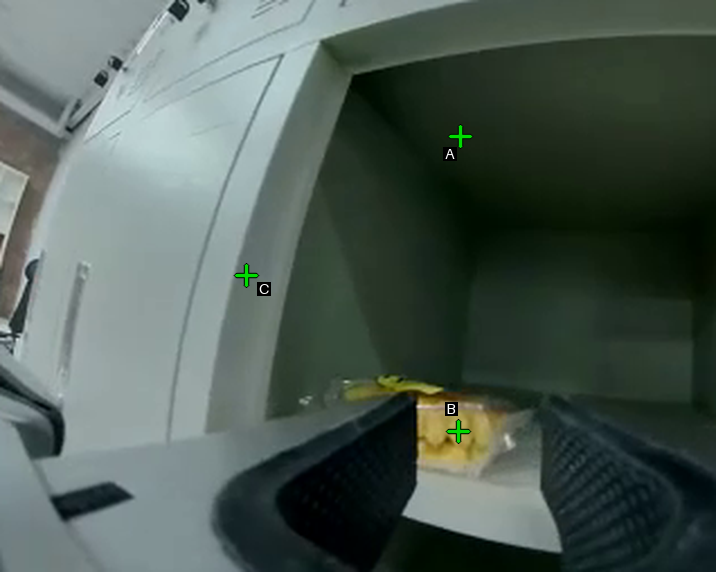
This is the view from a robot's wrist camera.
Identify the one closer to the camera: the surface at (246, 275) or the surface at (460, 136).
the surface at (246, 275)
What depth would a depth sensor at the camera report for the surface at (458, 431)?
approximately 6.1 in
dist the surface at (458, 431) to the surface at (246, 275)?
approximately 4.6 in
